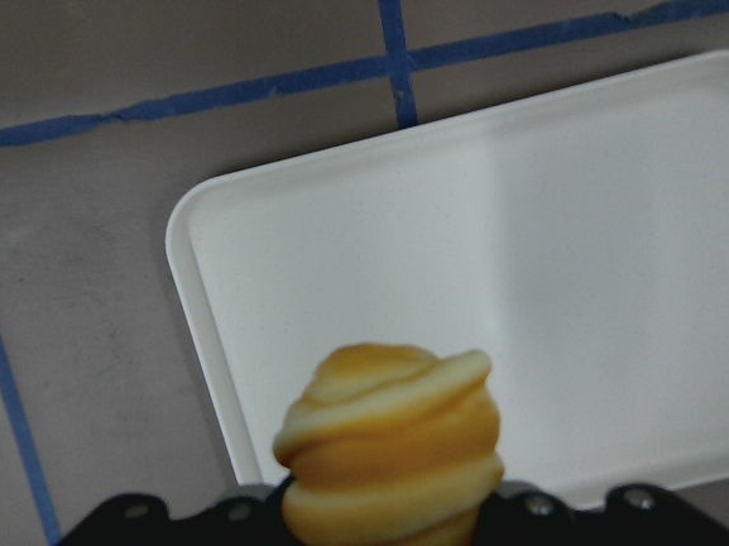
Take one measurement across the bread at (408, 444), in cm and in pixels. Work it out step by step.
Actual size ≈ 4.5 cm
Opposite edges: (274, 444), (494, 444)
Size in pixels = 494 - 274 = 220 px
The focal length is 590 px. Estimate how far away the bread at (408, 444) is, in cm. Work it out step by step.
Distance = focal length * actual size / size in pixels = 590 * 4.5 / 220 = 12.1 cm
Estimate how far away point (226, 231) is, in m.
0.297
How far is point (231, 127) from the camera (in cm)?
28.8
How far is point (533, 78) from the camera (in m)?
0.281
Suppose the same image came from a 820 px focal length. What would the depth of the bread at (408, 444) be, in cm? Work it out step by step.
Distance = focal length * actual size / size in pixels = 820 * 4.5 / 220 = 16.8 cm
